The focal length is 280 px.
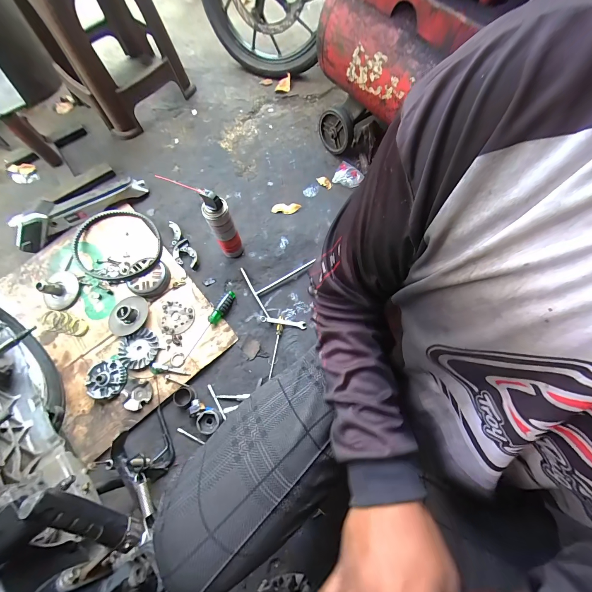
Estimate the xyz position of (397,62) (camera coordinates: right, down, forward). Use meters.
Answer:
(0.233, -0.539, 0.650)

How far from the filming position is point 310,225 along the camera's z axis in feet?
2.963

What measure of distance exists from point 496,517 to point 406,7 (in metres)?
0.946

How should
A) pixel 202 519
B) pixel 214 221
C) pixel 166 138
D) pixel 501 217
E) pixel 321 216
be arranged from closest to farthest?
pixel 501 217 < pixel 202 519 < pixel 214 221 < pixel 321 216 < pixel 166 138

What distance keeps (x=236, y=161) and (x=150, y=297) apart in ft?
1.824

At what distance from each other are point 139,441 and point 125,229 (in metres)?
0.623

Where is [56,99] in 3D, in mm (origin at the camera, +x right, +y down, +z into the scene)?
(-942, -774, 1108)

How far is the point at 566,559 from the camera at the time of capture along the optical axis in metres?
0.279

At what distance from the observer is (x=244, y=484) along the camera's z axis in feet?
1.094

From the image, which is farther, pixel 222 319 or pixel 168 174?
pixel 168 174

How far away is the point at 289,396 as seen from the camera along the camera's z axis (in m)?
0.409

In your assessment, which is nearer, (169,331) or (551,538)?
(551,538)

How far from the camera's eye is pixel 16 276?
2.813 feet

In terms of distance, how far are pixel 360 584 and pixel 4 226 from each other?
4.315ft

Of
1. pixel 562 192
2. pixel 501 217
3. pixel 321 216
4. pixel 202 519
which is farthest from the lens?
pixel 321 216

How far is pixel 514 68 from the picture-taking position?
0.456 ft

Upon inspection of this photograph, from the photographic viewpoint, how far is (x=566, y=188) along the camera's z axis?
133 millimetres

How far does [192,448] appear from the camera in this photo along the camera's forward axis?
712 millimetres

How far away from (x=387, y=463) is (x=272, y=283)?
61.4cm

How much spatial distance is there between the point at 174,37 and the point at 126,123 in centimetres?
46.2

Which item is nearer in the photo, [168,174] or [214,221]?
[214,221]

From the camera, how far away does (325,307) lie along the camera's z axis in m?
0.346

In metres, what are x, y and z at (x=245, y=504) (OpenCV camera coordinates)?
(-0.058, 0.240, 0.324)
